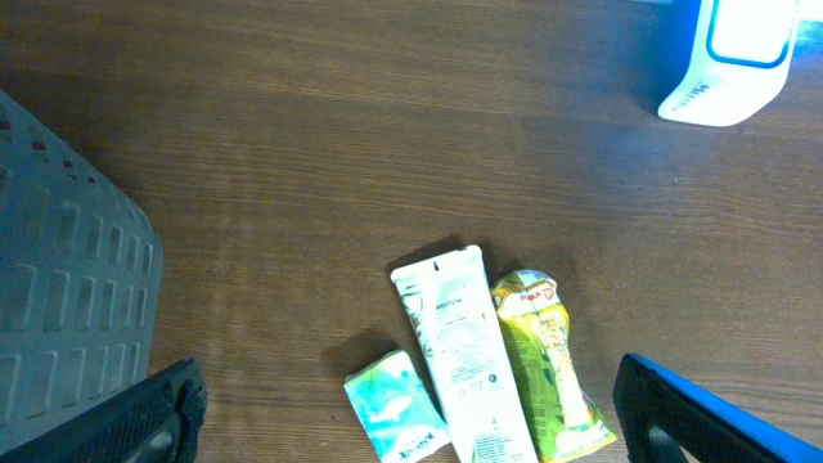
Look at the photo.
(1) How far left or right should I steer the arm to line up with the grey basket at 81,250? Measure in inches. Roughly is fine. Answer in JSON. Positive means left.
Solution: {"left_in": 7}
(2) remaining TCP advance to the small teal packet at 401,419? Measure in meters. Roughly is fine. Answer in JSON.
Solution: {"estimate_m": 0.14}
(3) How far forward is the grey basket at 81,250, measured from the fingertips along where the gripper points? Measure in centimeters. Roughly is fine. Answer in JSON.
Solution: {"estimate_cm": 12}
